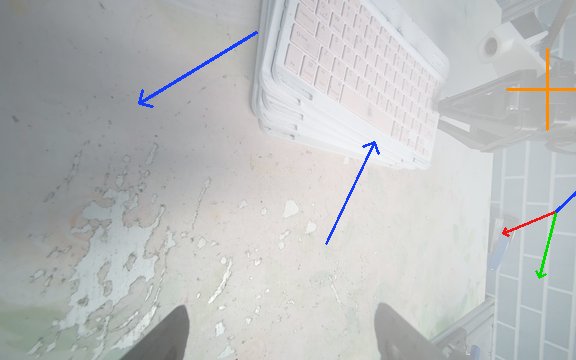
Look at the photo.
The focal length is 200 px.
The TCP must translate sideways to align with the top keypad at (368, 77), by 8.9 cm right.
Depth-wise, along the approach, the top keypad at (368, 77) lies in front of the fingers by 17.5 cm.
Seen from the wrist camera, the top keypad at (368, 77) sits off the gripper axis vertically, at 8.9 cm up.
